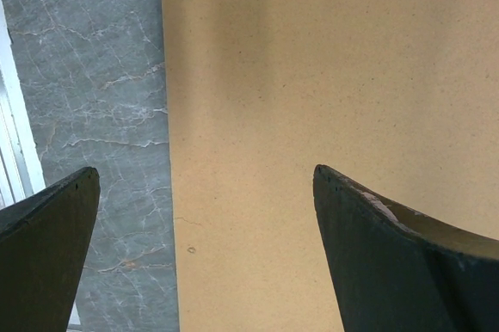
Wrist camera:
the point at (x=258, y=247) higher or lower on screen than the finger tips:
lower
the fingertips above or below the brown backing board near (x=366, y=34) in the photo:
below
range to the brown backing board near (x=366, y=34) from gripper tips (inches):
4
